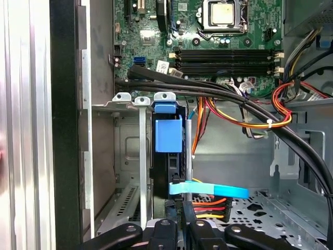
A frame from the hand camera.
Prompt: In this picture, how far from the camera is the disk at <169, 141> (metres)?
Response: It's 0.164 m away.

Prompt: What is the Euclidean distance between the green motherboard at <208, 32> and the grey sheet-metal drive cage at <130, 156> (metres)?
Response: Close to 0.219 m.

Prompt: For this image, determine the depth of the green motherboard at <208, 32>. (in metres)
Response: It's roughly 0.298 m from the lens.

Prompt: What's the depth of pixel <19, 96> in this frame (metres)?
Response: That's 0.322 m.

